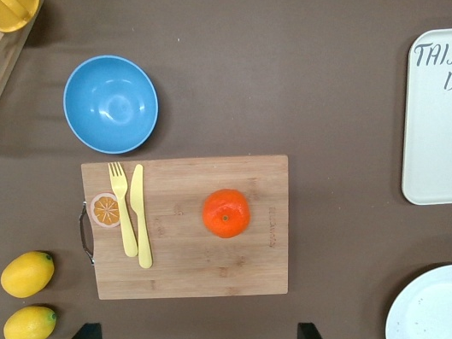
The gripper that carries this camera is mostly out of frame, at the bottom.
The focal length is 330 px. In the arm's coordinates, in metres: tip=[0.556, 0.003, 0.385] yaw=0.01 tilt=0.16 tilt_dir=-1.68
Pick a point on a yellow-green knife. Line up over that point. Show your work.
Yellow-green knife: at (136, 189)
Spot straight below the gripper: (219, 186)
Offset right in the image ≈ -0.133 m
Offset up in the image ≈ -0.002 m
Image right, in the arm's axes = (cos(yaw), sin(yaw)) = (cos(0.01), sin(0.01)) = (1.000, 0.010)
Image up, in the arm's axes = (-sin(yaw), cos(yaw)) = (-0.010, 1.000)
Move = offset right * image right + offset up * image up = -0.133 * (1.000, 0.010) + (-0.002) * (-0.010, 1.000) = (-0.133, -0.003) m
Goal = tip + move = (0.556, 0.003) + (-0.133, -0.003) = (0.423, 0.000) m
Distance to move = sqrt((-0.133)^2 + (-0.003)^2) = 0.133 m
Already lined up (within 0.02 m)? 0.133 >= 0.02, so no
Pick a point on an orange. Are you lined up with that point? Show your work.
Orange: at (225, 213)
Spot straight below the gripper: (219, 186)
Offset right in the image ≈ 0.010 m
Offset up in the image ≈ -0.029 m
Image right, in the arm's axes = (cos(yaw), sin(yaw)) = (cos(0.01), sin(0.01)) = (1.000, 0.010)
Image up, in the arm's axes = (-sin(yaw), cos(yaw)) = (-0.010, 1.000)
Move = offset right * image right + offset up * image up = 0.010 * (1.000, 0.010) + (-0.029) * (-0.010, 1.000) = (0.010, -0.029) m
Goal = tip + move = (0.556, 0.003) + (0.010, -0.029) = (0.566, -0.026) m
Distance to move = sqrt(0.010^2 + (-0.029)^2) = 0.031 m
Lined up (within 0.02 m)? 0.031 >= 0.02, so no
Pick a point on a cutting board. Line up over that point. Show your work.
Cutting board: at (198, 263)
Spot straight below the gripper: (219, 186)
Offset right in the image ≈ -0.037 m
Offset up in the image ≈ -0.131 m
Image right, in the arm's axes = (cos(yaw), sin(yaw)) = (cos(0.01), sin(0.01)) = (1.000, 0.010)
Image up, in the arm's axes = (-sin(yaw), cos(yaw)) = (-0.010, 1.000)
Move = offset right * image right + offset up * image up = -0.037 * (1.000, 0.010) + (-0.131) * (-0.010, 1.000) = (-0.036, -0.131) m
Goal = tip + move = (0.556, 0.003) + (-0.036, -0.131) = (0.520, -0.128) m
Distance to move = sqrt((-0.036)^2 + (-0.131)^2) = 0.136 m
Already lined up (within 0.02 m)? 0.136 >= 0.02, so no
